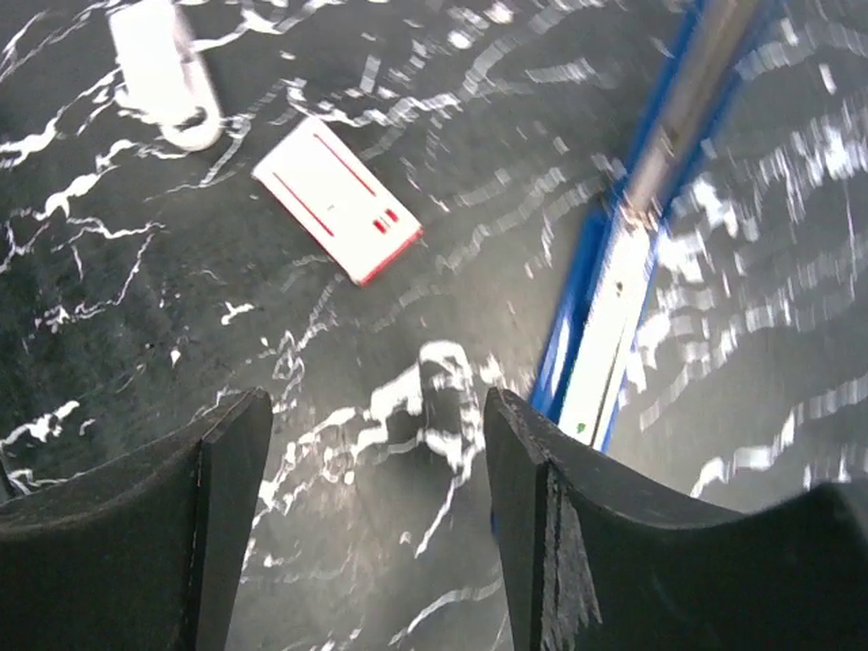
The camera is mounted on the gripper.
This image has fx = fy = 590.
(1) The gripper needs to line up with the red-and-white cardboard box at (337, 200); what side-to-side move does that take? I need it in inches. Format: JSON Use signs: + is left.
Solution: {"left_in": 0.8}
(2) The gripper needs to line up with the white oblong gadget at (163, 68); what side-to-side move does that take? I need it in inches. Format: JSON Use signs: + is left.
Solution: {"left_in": 3.6}
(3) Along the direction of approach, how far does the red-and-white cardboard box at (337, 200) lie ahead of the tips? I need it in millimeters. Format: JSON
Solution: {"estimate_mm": 125}
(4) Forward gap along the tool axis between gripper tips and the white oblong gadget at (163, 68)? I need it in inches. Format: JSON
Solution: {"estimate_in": 6.4}
